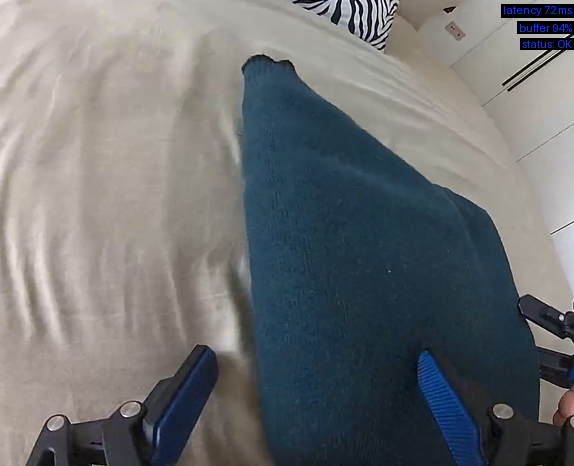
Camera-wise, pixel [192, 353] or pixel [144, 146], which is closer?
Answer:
pixel [192, 353]
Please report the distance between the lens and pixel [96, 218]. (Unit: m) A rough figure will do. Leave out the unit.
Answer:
0.11
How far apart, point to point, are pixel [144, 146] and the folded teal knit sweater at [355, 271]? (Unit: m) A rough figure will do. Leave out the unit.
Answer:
0.12
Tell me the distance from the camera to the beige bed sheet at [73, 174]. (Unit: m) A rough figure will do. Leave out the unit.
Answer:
0.11
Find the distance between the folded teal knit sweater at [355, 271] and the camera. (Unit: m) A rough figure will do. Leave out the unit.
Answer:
0.13
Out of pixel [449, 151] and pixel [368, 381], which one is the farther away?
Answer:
pixel [449, 151]
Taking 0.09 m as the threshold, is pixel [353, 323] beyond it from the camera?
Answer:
yes
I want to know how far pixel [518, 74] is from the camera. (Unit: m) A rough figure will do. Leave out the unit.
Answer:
1.35
